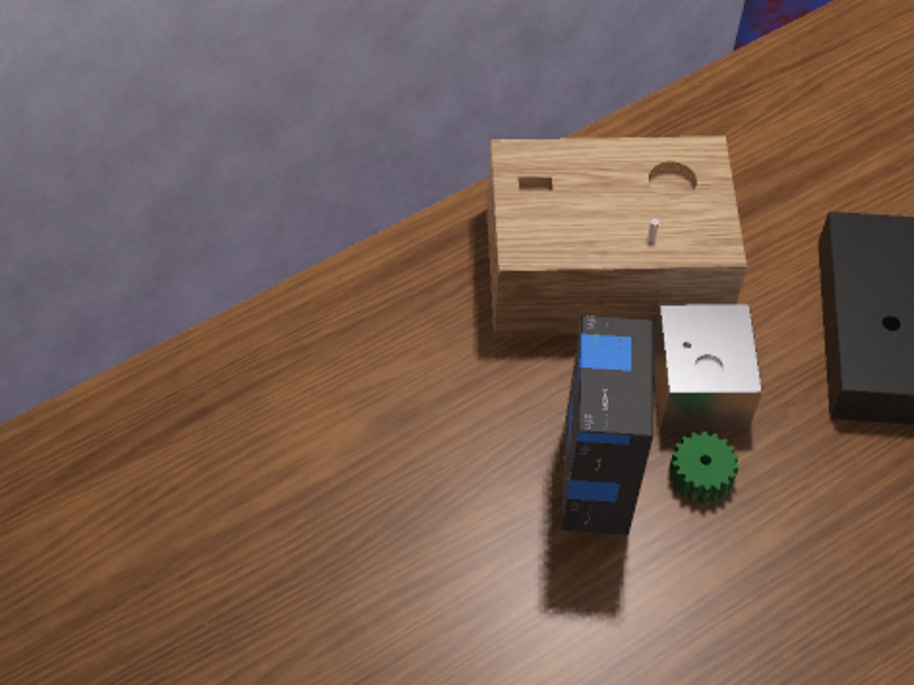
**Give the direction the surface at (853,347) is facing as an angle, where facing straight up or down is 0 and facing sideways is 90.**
about 0 degrees

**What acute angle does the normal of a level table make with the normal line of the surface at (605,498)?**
about 90 degrees

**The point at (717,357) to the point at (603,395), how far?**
about 12.8 cm

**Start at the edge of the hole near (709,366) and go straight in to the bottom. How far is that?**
about 0.4 cm

